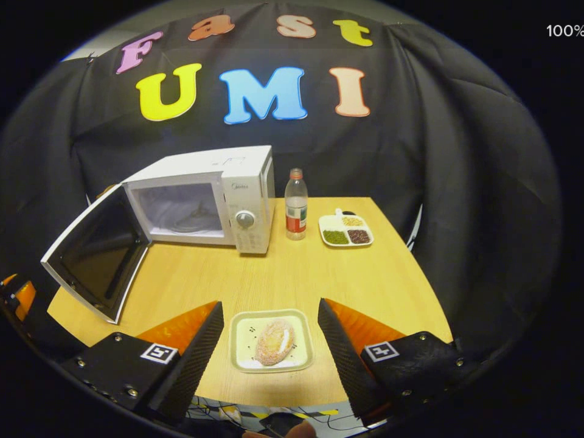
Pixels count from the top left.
Question: i need the depth for the spot at x=145, y=324
Answer: About 10.6 inches.

Question: Which is farther away in this picture, the spot at x=204, y=362 or the spot at x=114, y=155?
Answer: The spot at x=114, y=155.

Question: The spot at x=330, y=81 or the spot at x=342, y=279: which one is nearer the camera?
Answer: The spot at x=342, y=279.

Question: how far away is the spot at x=379, y=274 from the spot at x=330, y=81
Answer: About 31.4 inches.

